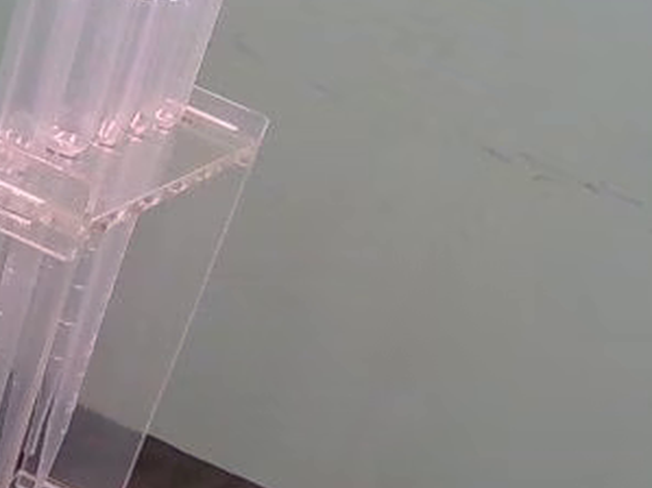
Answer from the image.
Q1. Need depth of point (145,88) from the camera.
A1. That's 22.4 cm.

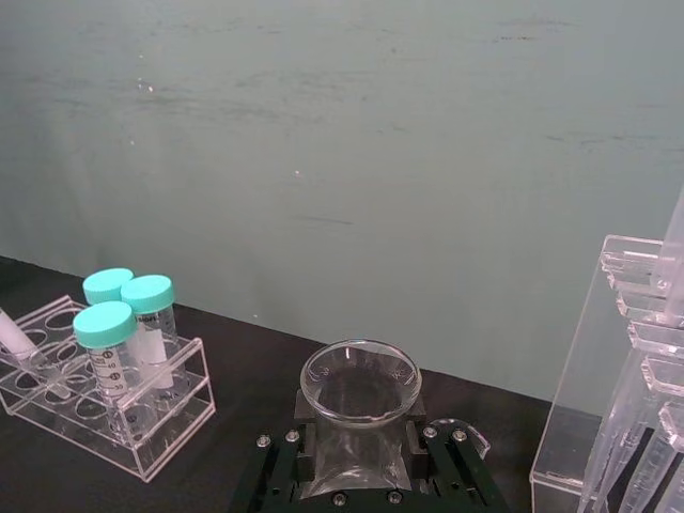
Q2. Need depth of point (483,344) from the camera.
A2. That's 78.7 cm.

